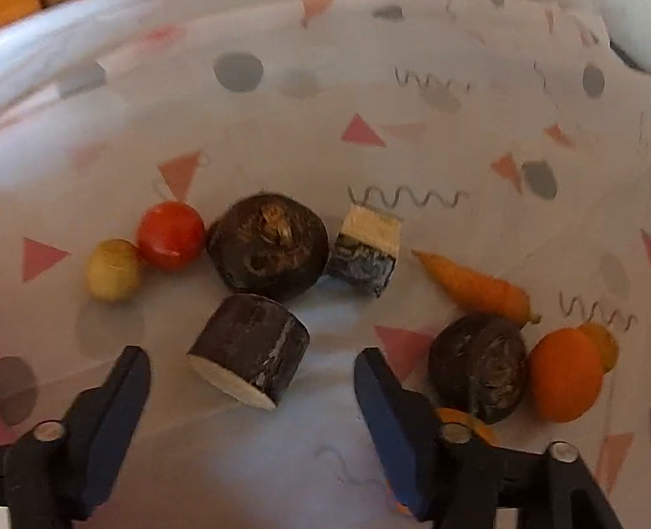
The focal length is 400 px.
Given the surface at x=434, y=450 and the surface at x=526, y=308, return the one farther from the camera. Answer: surface at x=526, y=308
dist the surface at x=499, y=365 to the surface at x=168, y=456 in inches? No need to be exact. Number only. Answer: 5
How far off is the surface at x=168, y=456 from whoever took this picture in inches? No need to be exact. Number only. Answer: 5
Report the depth value at the surface at x=474, y=339. (in inches) No need to be exact. Number only. Answer: 6
Which is farther away in this picture, the surface at x=499, y=365 or the surface at x=299, y=68? Answer: surface at x=299, y=68
How far away from the viewer does the surface at x=266, y=492 sit in inches? No need to be exact. Number only. Answer: 5
Quick check: how far is the surface at x=434, y=450 from the surface at x=474, y=339 in inches? No need to be exact. Number only. Answer: 3
